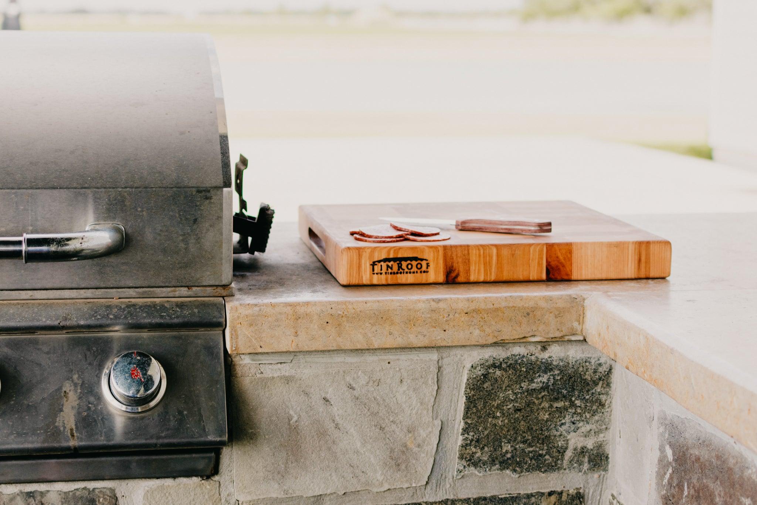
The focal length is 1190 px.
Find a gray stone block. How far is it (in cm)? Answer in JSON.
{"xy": [536, 415], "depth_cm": 139.0}
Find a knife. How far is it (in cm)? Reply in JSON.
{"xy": [481, 223], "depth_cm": 143.8}
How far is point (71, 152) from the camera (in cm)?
128.4
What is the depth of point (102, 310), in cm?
129.2
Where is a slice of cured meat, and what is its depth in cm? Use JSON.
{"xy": [379, 239], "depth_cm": 136.7}
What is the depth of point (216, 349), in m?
1.307
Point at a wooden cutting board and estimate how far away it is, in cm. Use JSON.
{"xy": [484, 250], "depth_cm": 136.7}
